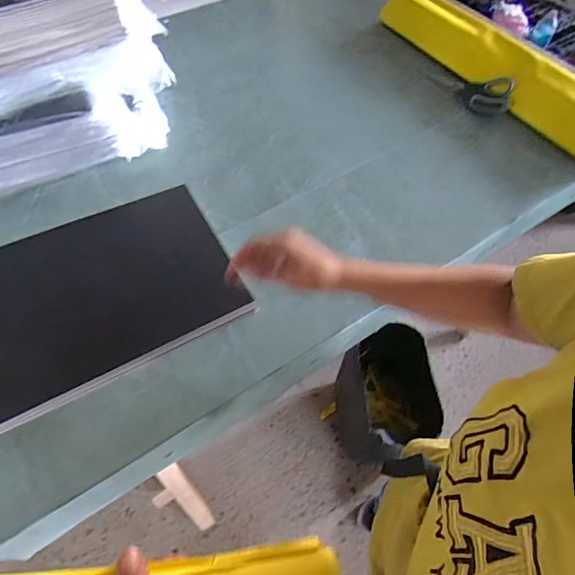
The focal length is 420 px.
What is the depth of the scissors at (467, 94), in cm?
81.1
